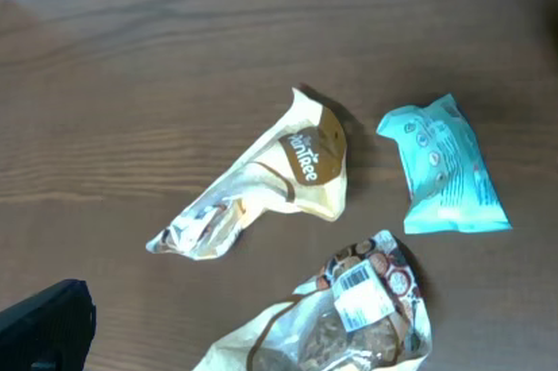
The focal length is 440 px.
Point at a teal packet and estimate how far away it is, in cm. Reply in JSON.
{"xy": [454, 198], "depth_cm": 33.5}
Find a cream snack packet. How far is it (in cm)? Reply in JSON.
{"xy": [284, 178], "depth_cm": 37.7}
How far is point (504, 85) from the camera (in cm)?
38.8
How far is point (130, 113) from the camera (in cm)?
53.4
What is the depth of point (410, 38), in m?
0.435
